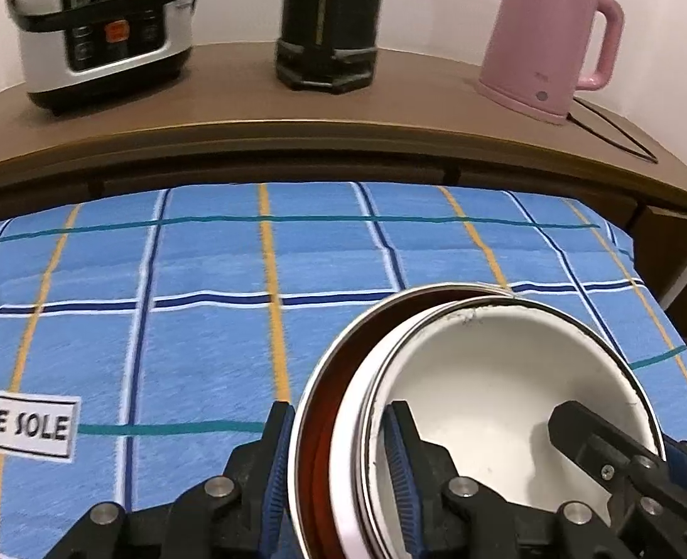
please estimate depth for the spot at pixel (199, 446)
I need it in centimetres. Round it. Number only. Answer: 16
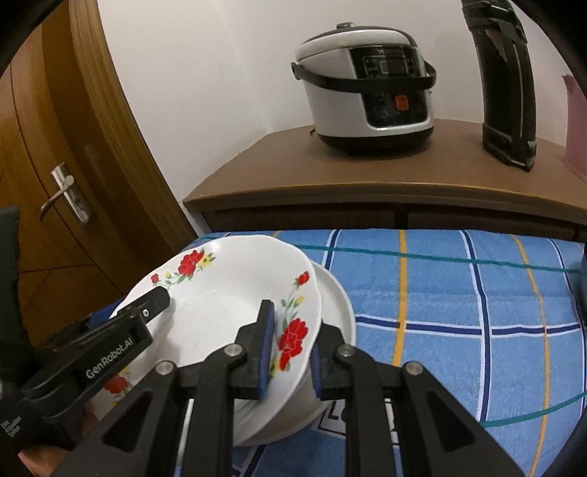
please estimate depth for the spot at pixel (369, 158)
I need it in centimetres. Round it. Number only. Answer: 30
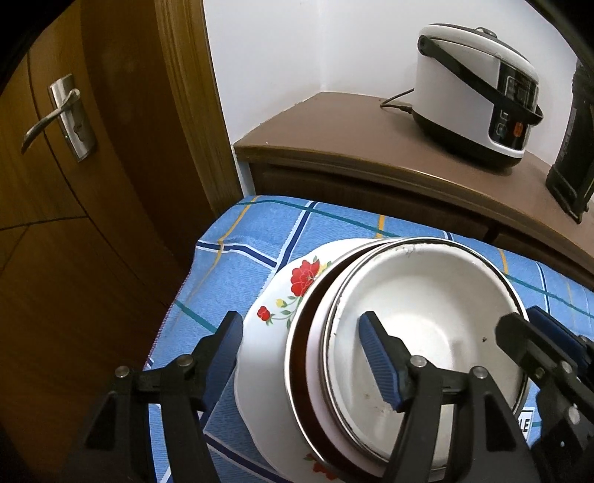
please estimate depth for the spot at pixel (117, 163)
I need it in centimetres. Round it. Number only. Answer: 28
